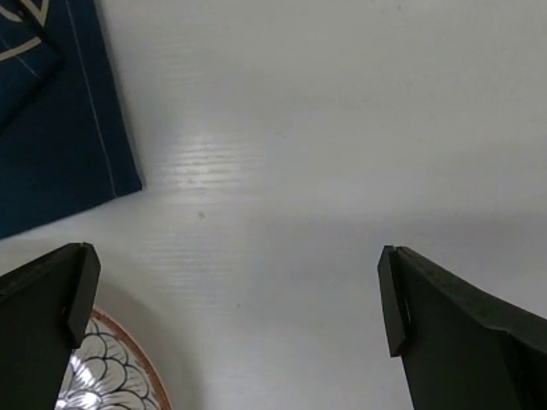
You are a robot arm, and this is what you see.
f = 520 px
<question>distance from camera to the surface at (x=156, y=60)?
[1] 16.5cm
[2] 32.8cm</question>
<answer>2</answer>
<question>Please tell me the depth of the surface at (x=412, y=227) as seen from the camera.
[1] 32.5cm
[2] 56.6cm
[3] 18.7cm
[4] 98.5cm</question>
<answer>1</answer>
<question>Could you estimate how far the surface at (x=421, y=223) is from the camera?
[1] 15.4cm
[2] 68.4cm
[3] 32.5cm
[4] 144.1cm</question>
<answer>3</answer>
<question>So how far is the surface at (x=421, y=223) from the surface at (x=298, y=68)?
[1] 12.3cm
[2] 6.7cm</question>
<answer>1</answer>
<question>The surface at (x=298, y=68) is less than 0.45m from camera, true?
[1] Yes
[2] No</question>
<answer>1</answer>
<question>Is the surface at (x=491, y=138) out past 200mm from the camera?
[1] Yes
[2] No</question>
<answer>1</answer>
